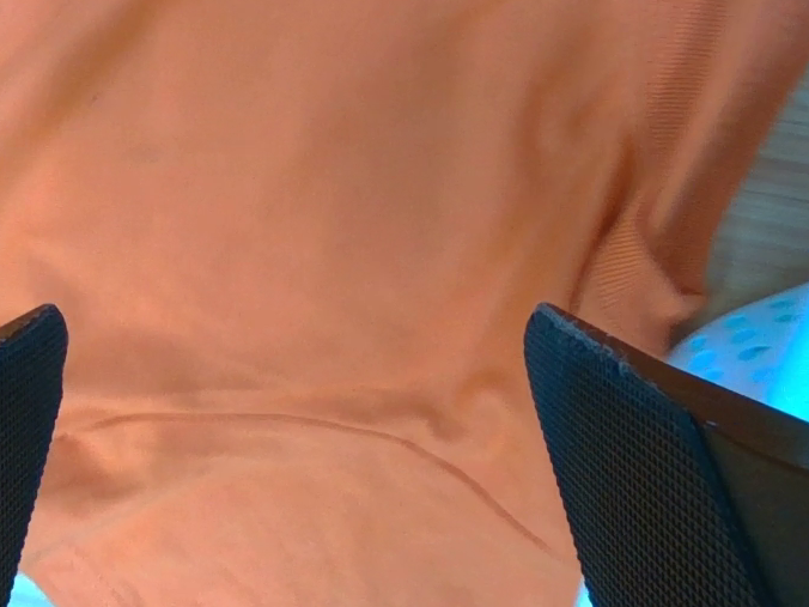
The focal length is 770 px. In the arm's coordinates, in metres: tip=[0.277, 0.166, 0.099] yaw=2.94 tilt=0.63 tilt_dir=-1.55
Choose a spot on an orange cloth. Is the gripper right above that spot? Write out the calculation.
Orange cloth: at (266, 152)
Where the gripper would land: (350, 203)
Gap right in the picture ≈ -0.026 m
Gap up in the picture ≈ 0.015 m
Picture right, in the arm's axes = (cos(yaw), sin(yaw)) = (cos(2.94), sin(2.94)) = (-0.980, 0.200)
Picture up, in the arm's axes = (-sin(yaw), cos(yaw)) = (-0.200, -0.980)
Move = gap right × picture right + gap up × picture up = -0.026 × (-0.980, 0.200) + 0.015 × (-0.200, -0.980) = (0.022, -0.020) m
Goal = tip + move = (0.277, 0.166) + (0.022, -0.020) = (0.299, 0.146) m
Distance to move = √(0.022² + (-0.020)²) = 0.030 m
Lined up (within 0.02 m)? 0.030 ≥ 0.02, so no
